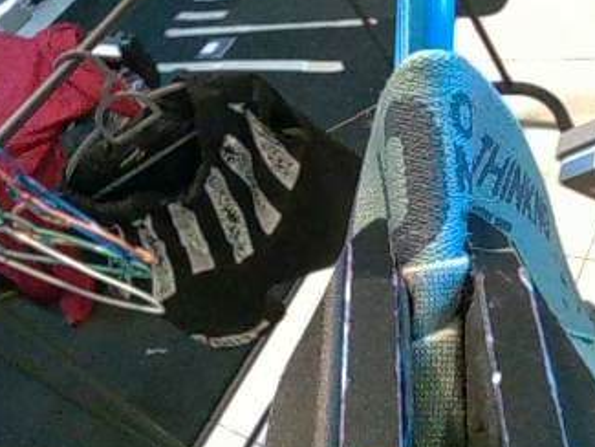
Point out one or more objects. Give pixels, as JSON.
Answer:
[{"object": "dark clothes rail", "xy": [112, 21]}]

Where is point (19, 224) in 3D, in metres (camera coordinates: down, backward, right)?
(-0.001, -0.900, -0.324)

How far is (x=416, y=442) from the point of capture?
3.23 inches

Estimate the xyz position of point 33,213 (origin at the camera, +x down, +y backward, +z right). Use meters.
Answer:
(-0.014, -0.917, -0.313)

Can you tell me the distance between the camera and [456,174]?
98 mm

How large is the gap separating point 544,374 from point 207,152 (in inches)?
37.97

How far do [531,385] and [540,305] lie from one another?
0.040 feet

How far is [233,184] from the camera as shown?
1.05m

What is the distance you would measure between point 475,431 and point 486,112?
0.180 feet

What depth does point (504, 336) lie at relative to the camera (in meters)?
0.08

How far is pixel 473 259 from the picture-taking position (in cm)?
9.0

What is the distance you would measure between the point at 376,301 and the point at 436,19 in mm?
58

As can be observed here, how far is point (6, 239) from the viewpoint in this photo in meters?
1.02

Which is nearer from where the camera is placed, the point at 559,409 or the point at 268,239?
the point at 559,409

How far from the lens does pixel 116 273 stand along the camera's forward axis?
2.939 feet

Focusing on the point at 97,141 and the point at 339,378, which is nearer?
the point at 339,378

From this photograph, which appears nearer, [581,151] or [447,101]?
[447,101]

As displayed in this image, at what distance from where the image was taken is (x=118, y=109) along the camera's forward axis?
1071 mm
